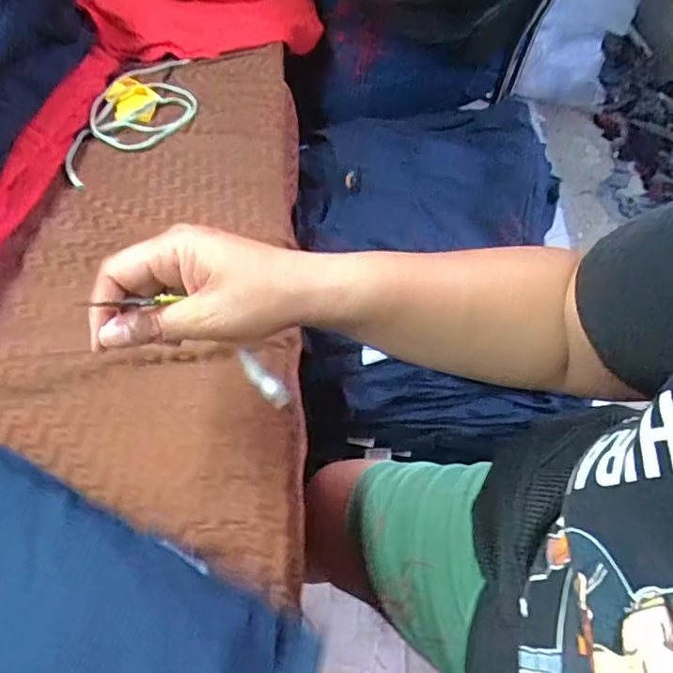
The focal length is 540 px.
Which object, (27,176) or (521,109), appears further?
(521,109)

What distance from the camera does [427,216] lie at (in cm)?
81.2

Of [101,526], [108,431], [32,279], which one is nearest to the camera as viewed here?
[101,526]

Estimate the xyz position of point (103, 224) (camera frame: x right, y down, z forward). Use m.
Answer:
(-0.228, -0.110, 0.531)

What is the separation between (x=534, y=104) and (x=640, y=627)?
1.92m

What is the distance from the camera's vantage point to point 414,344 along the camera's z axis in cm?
33.3

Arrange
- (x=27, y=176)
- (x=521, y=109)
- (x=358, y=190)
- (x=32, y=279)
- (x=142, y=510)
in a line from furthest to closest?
(x=521, y=109) → (x=358, y=190) → (x=27, y=176) → (x=32, y=279) → (x=142, y=510)

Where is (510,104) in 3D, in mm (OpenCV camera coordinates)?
(299, -398, 932)

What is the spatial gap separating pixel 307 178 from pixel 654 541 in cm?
68.0

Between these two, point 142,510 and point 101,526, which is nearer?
point 101,526

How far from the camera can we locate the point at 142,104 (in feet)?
2.08

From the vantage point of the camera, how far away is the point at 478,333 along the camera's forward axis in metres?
0.33

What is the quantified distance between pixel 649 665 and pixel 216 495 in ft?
0.83

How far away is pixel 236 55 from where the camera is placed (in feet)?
2.35

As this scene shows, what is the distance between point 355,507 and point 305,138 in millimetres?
577

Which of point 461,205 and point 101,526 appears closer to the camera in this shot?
point 101,526

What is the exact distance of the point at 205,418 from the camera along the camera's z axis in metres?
0.39

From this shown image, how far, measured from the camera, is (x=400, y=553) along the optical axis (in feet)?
1.69

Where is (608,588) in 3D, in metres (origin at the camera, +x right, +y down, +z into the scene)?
(0.111, 0.103, 0.220)

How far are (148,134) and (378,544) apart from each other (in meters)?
0.50

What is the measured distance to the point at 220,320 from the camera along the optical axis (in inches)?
10.73

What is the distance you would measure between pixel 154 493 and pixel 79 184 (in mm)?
364

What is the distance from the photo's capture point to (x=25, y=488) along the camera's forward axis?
11.88 inches
